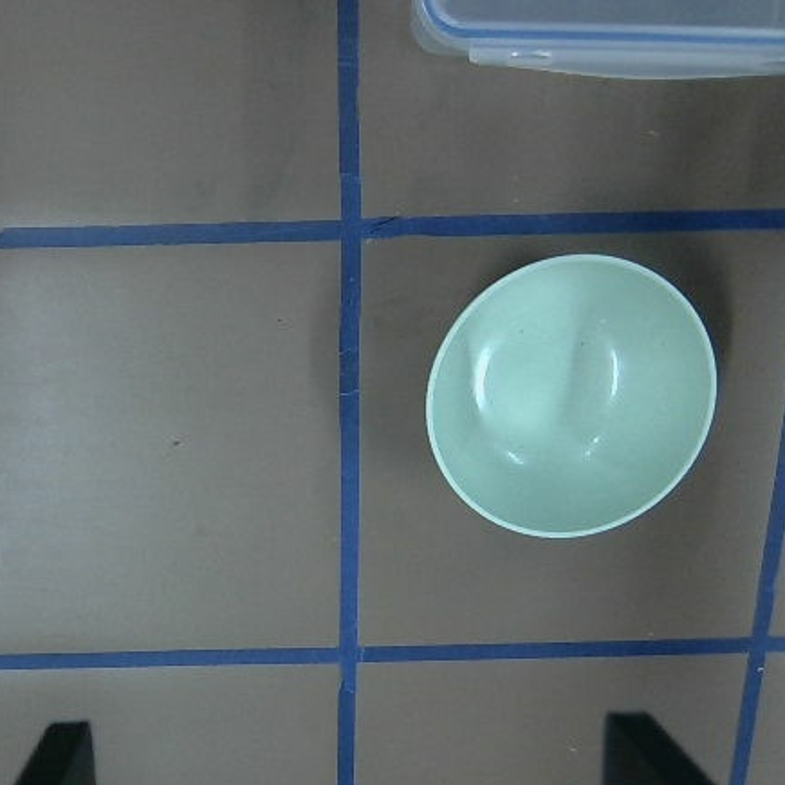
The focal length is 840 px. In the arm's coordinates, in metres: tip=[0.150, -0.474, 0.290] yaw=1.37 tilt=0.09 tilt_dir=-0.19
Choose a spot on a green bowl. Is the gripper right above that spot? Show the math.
Green bowl: pixel (572, 387)
Going straight down, the gripper lands at: (304, 430)
Gap right in the image: about 0.143 m
Gap up in the image: about 0.021 m
Image right, in the arm's axes = (cos(yaw), sin(yaw)) = (cos(1.37), sin(1.37)) = (0.199, 0.980)
Image up, in the arm's axes = (-sin(yaw), cos(yaw)) = (-0.980, 0.199)
Move = gap right * image right + gap up * image up = 0.143 * (0.199, 0.980) + 0.021 * (-0.980, 0.199) = (0.008, 0.144) m
New position = tip + move = (0.150, -0.474) + (0.008, 0.144) = (0.158, -0.330) m
Length of the move = sqrt(0.008^2 + 0.144^2) = 0.144 m
Lined up (within 0.02 m)? 0.144 >= 0.02, so no
